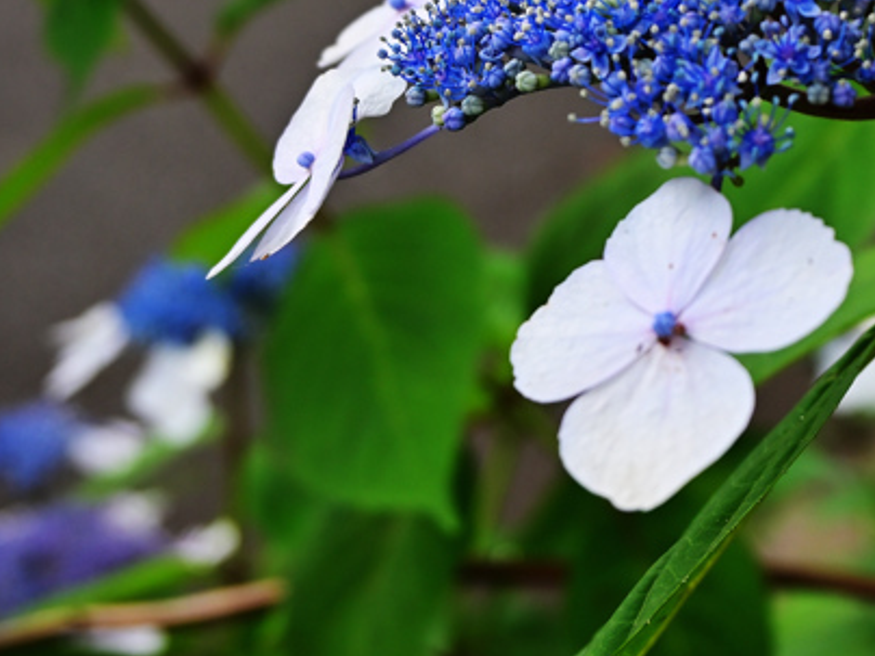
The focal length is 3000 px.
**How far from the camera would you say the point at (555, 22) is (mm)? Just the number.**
319

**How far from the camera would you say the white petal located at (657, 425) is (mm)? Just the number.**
311

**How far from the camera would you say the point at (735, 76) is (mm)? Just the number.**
314

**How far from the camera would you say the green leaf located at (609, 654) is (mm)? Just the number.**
303

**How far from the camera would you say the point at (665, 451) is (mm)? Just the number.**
309

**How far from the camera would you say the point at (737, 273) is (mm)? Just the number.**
317

